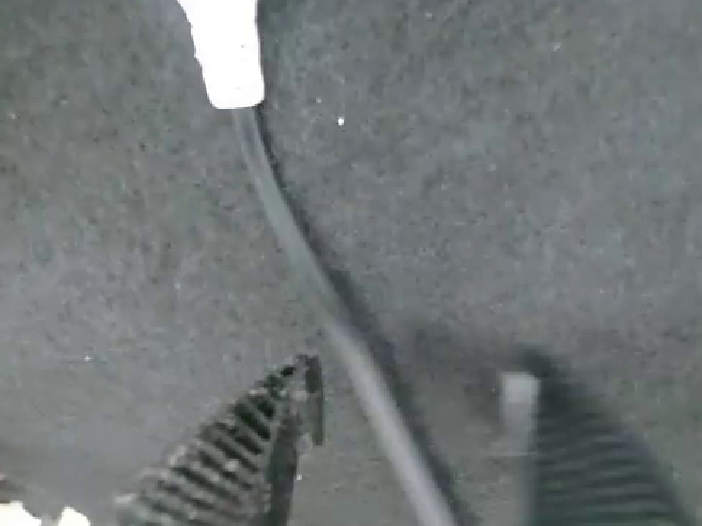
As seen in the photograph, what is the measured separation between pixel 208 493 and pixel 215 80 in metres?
0.072

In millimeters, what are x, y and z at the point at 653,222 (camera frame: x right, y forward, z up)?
(58, 126, 8)

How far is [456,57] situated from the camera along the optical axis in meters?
0.117

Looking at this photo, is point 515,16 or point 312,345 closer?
point 515,16

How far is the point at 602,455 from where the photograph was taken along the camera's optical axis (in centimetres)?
9.4

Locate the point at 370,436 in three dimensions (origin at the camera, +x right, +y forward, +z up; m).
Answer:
(0.005, 0.162, -0.043)

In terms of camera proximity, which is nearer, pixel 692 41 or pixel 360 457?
pixel 692 41

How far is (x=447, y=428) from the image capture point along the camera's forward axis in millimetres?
158

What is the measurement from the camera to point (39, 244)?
14.8cm

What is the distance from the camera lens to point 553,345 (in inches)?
5.62

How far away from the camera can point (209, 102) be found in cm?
12.7

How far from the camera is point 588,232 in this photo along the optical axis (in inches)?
5.08

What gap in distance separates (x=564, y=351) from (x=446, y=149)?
0.174 ft

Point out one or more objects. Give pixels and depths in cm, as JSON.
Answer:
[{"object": "white plug", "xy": [213, 19], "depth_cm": 11.6}, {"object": "black cloth", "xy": [641, 164], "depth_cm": 12.1}]

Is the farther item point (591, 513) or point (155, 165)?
point (155, 165)

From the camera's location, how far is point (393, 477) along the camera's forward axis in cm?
16.7

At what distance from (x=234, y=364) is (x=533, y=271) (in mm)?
72

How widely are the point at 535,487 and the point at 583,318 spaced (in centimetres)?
5.7
